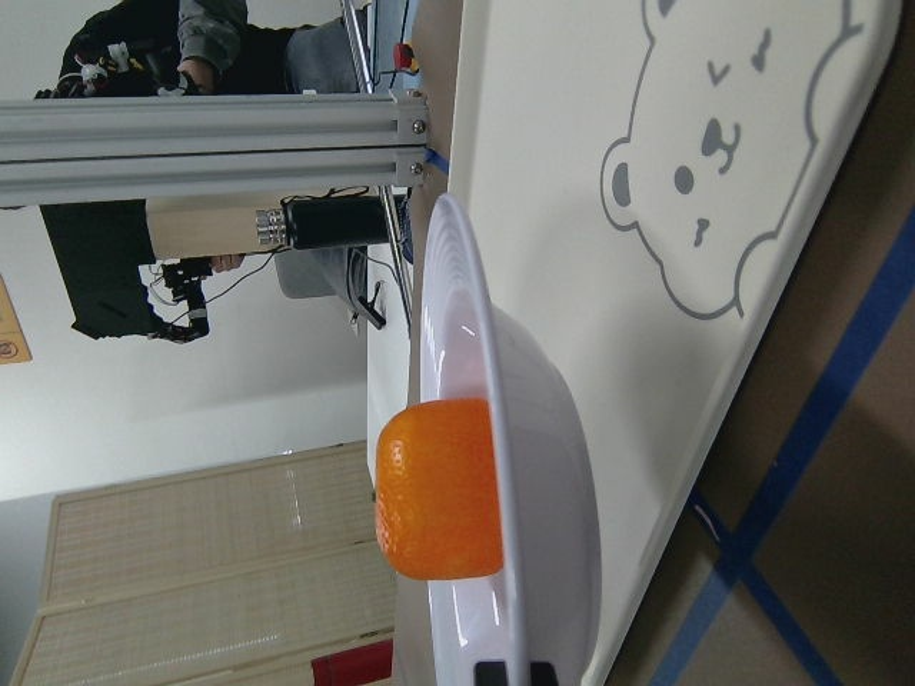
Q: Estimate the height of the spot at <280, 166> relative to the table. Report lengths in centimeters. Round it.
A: 11
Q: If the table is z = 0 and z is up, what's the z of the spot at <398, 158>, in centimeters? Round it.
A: 2
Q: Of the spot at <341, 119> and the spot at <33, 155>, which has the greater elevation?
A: spot at <33, 155>
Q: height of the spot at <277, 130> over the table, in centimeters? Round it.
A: 11
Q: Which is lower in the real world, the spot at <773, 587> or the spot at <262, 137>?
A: spot at <773, 587>
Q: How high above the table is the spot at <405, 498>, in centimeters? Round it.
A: 11
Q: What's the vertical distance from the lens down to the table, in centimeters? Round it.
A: 15
